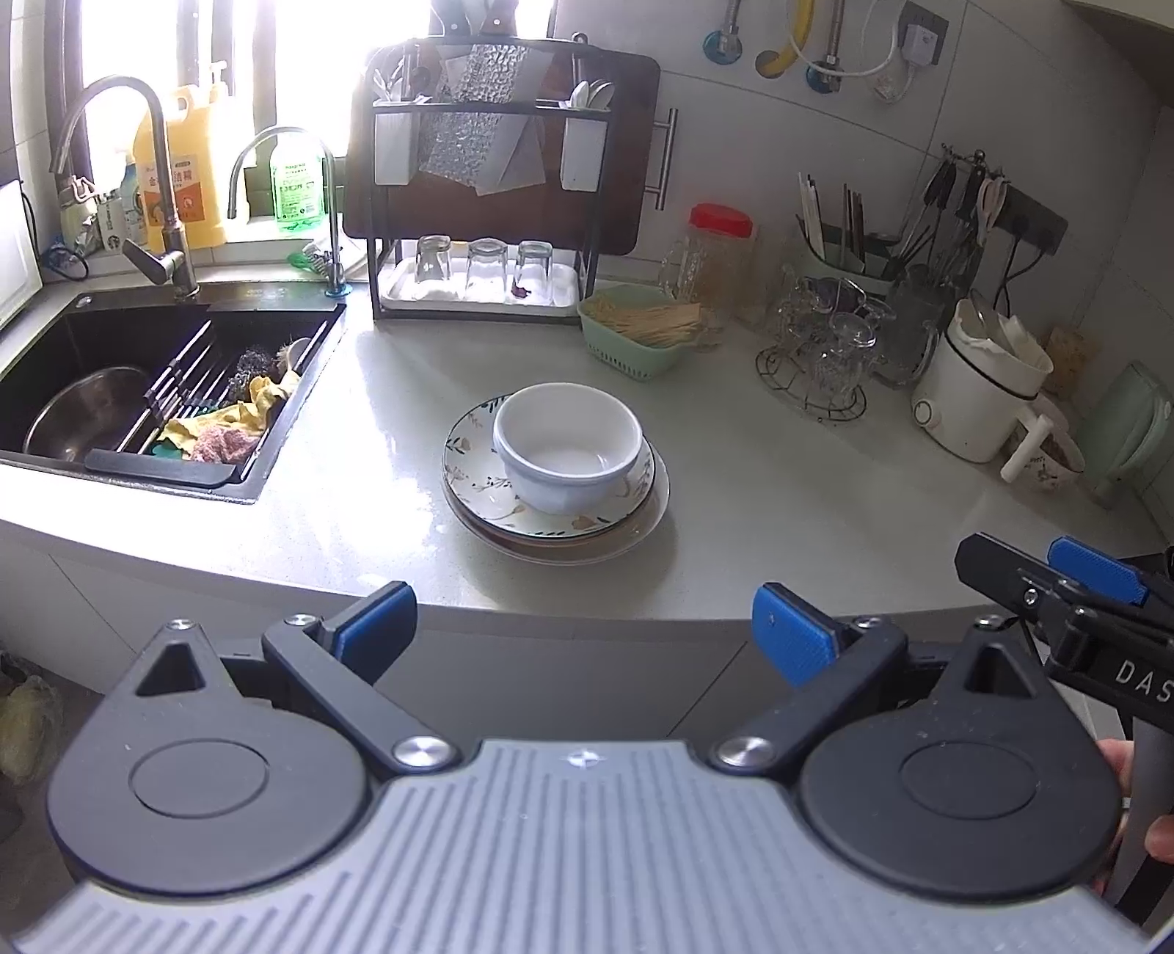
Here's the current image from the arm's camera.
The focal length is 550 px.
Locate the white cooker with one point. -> x=976, y=397
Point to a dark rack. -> x=592, y=209
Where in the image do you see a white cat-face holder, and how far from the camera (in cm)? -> This photo doesn't show any white cat-face holder.
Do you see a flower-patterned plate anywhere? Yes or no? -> yes
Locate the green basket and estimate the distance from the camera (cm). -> x=640, y=329, 63.7 cm
